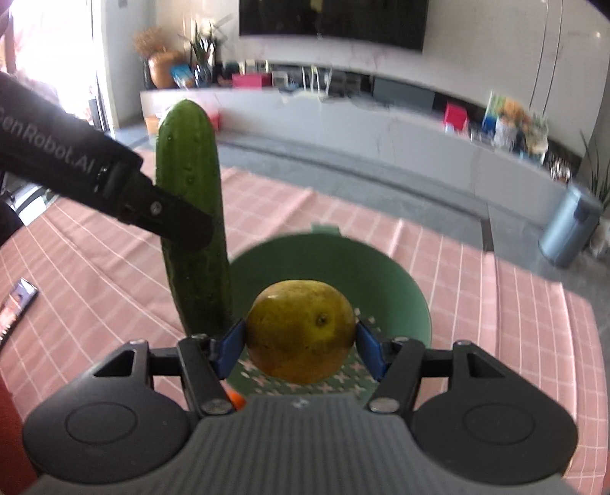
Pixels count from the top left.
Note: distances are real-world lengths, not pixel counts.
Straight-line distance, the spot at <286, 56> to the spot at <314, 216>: 1.70 metres.
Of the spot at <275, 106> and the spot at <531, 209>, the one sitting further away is the spot at <275, 106>.
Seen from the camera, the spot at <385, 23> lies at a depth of 1.11 metres.
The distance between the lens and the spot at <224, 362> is 0.09 metres.
